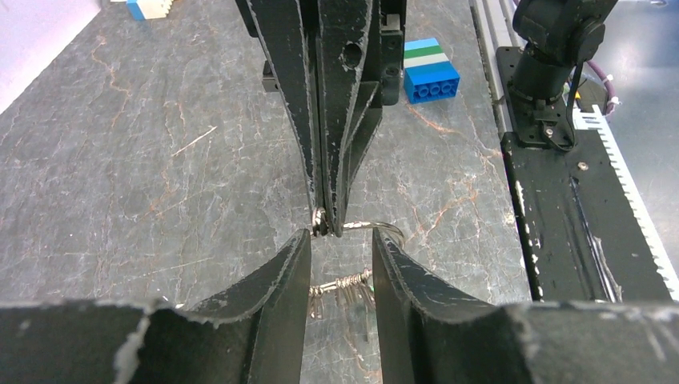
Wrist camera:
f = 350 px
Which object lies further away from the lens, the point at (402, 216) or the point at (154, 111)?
the point at (154, 111)
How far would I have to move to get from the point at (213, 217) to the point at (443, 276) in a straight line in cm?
25.2 cm
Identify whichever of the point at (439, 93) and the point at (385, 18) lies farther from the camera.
the point at (439, 93)
